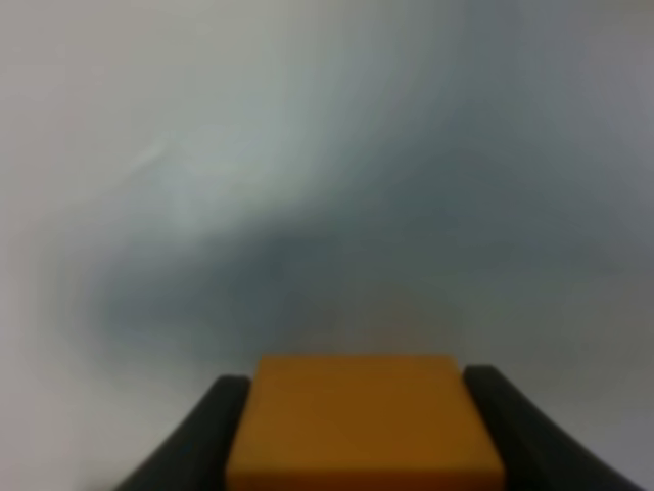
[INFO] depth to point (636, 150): 15.1 centimetres.
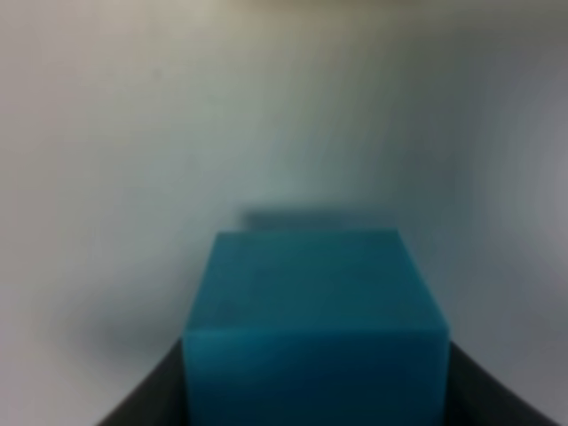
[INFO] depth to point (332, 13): 14.2 centimetres.
